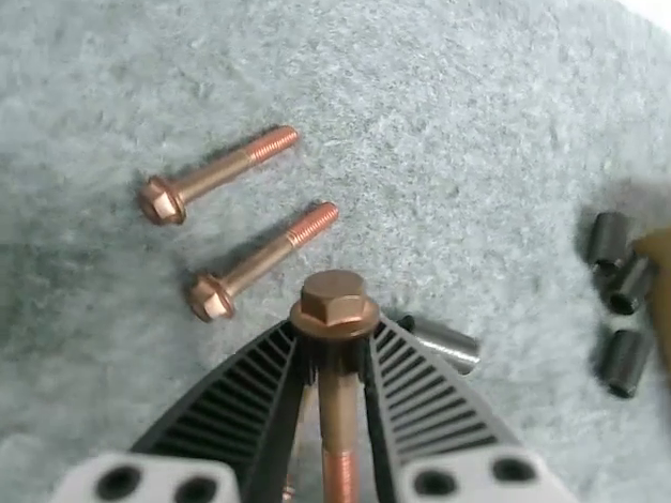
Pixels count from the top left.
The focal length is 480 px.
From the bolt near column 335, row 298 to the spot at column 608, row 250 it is 233mm.
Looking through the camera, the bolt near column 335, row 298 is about 107mm away.
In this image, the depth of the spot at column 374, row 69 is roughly 268mm.
